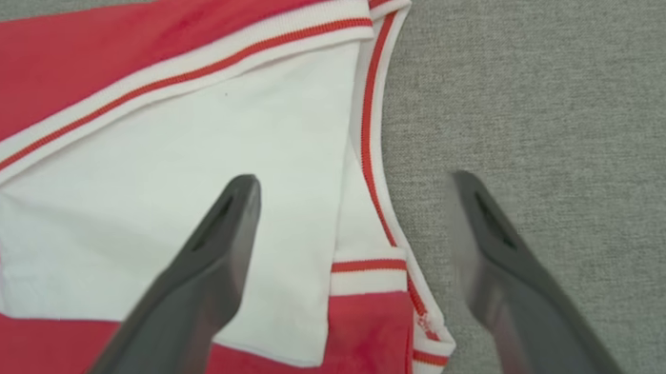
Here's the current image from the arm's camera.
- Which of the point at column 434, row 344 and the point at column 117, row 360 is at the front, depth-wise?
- It looks like the point at column 117, row 360 is nearer.
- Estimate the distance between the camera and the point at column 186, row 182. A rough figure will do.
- That's 17 cm.
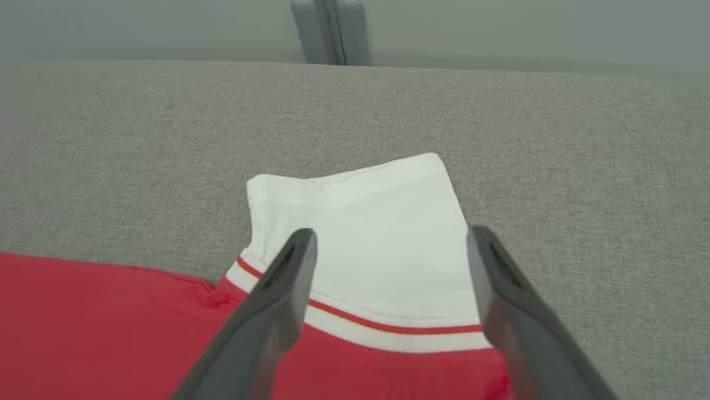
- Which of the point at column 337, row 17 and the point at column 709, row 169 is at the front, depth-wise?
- It looks like the point at column 709, row 169 is nearer.
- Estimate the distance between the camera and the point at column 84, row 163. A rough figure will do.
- That's 28 cm.
